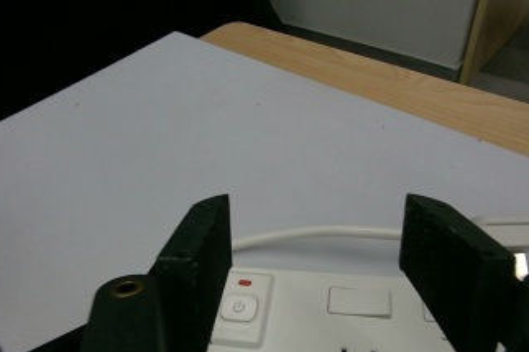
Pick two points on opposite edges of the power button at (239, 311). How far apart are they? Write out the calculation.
True span: about 1.3 cm
Endpoints: (239, 295), (239, 321)
Span in the image = 321 - 295 = 26 px
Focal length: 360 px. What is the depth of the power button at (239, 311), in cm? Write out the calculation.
Distance from the camera = focal length * true span / span in the image = 360 * 1.3 / 26 = 18.0 cm
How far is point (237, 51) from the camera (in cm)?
46.3
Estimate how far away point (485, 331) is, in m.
0.07
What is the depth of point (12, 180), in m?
0.31
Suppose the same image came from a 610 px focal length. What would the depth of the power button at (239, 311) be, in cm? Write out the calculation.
Distance from the camera = focal length * true span / span in the image = 610 * 1.3 / 26 = 30.5 cm
